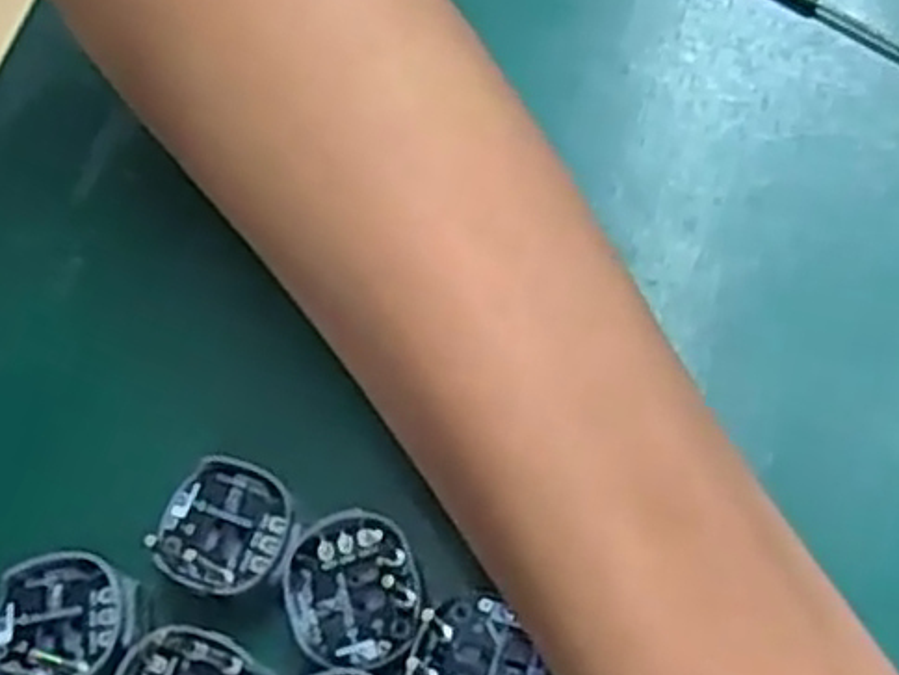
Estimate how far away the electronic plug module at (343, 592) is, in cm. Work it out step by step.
Opposite edges: (353, 509), (353, 667)
Actual span ≈ 3.0 cm
Apparent span = 667 − 509 = 158 px
Focal length ≈ 1170 px
Distance from the camera = focal length × actual span / apparent span = 1170 × 3.0 / 158 = 22.2 cm
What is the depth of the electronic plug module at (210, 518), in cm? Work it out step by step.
Opposite edges: (263, 470), (188, 590)
Actual span ≈ 2.8 cm
Apparent span = √((263 − 188)² + (590 − 470)²) = 142 px
Distance from the camera = focal length × actual span / apparent span = 1170 × 2.8 / 142 = 23.1 cm
